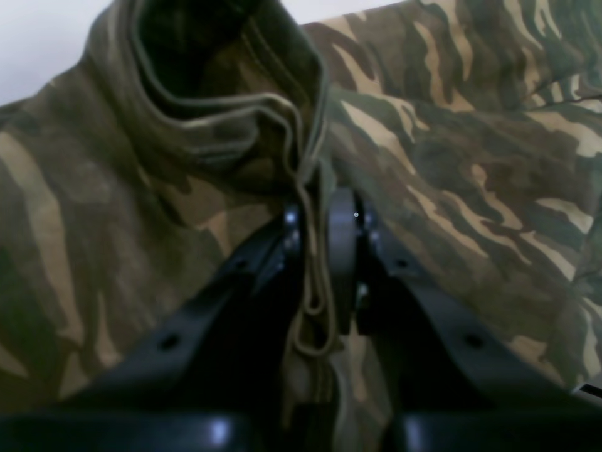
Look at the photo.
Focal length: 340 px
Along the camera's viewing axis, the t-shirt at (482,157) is 180 millimetres out.
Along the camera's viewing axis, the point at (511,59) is 203 millimetres out.
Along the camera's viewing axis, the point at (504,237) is 182 millimetres out.
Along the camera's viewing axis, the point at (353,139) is 149 millimetres out.
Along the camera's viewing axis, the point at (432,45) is 190 millimetres out.
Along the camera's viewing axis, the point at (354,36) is 180 millimetres out.
